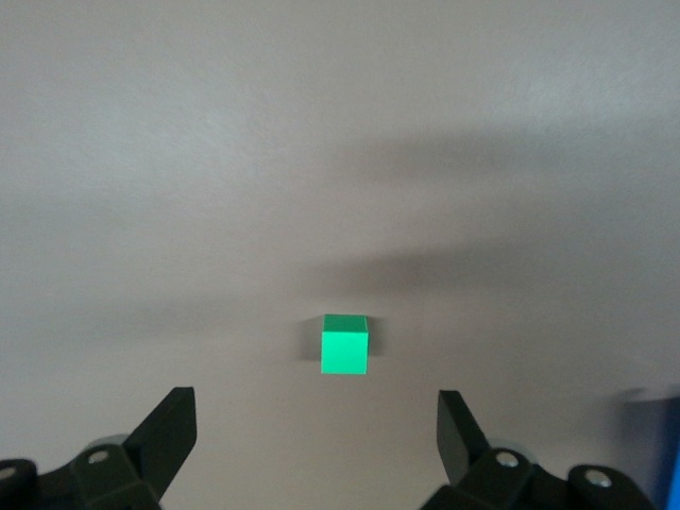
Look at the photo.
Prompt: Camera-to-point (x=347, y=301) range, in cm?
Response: ~33.7 centimeters

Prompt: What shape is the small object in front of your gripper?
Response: It is shaped like a cube.

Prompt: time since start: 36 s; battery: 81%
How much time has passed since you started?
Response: 36 seconds

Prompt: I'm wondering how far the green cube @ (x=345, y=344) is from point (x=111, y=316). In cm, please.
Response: ~20.0 centimeters

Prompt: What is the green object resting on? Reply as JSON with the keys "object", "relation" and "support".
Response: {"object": "green block", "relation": "on", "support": "plain grey surface"}

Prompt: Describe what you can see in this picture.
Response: A small green cube sits on a plain greyish surface between two black gripper fingers, with part of something blue at the lower right edge.

